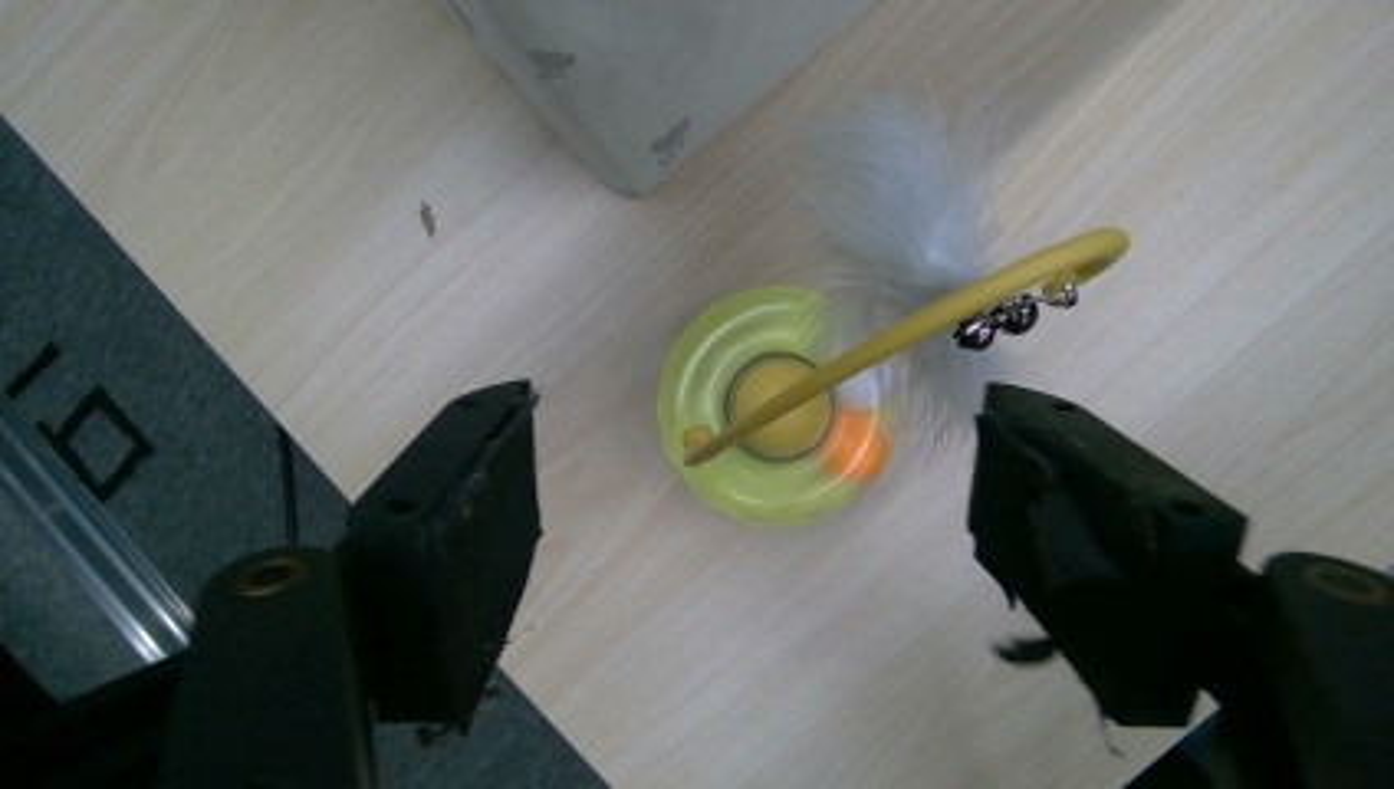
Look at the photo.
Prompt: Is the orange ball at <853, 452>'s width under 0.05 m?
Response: Yes

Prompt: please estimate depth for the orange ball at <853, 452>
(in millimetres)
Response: 253 mm

